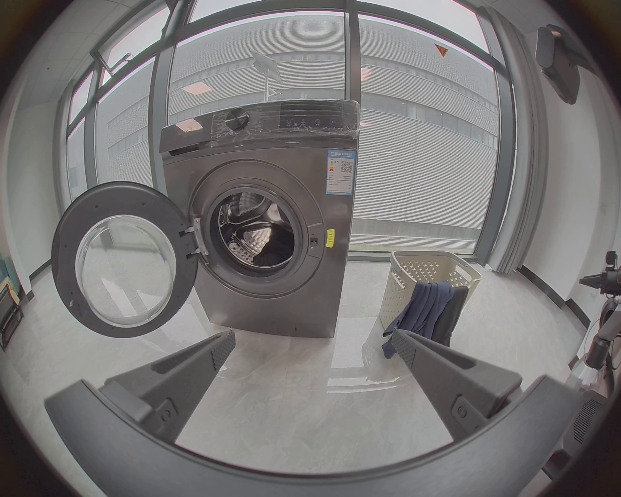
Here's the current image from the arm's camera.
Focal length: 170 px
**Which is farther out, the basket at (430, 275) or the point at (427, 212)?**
point at (427, 212)

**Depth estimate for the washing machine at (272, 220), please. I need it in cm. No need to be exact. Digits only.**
75

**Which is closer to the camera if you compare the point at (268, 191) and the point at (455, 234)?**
point at (268, 191)

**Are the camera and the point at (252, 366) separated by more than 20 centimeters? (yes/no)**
Yes

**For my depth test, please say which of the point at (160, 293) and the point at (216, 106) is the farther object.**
point at (216, 106)

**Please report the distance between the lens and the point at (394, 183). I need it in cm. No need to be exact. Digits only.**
113

